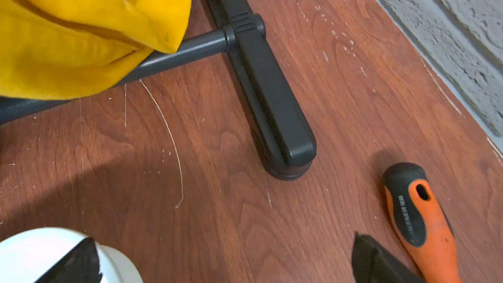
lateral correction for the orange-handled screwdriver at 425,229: right
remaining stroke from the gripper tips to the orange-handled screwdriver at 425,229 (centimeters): 5
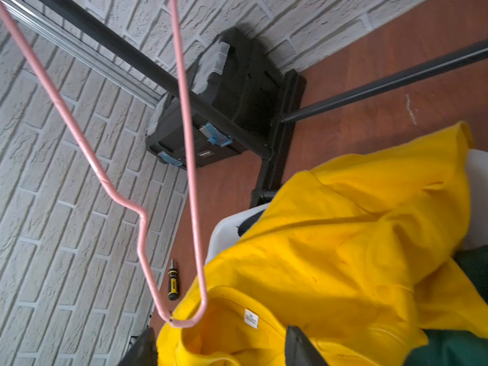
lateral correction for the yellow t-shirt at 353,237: right
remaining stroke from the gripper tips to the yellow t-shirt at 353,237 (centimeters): 10
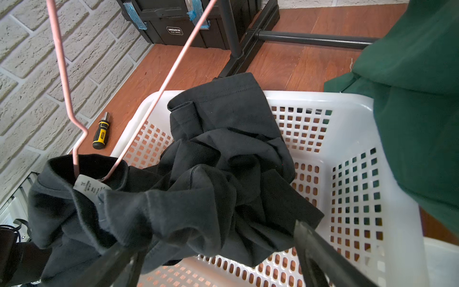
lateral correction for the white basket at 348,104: right
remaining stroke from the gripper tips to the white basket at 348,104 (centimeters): 11
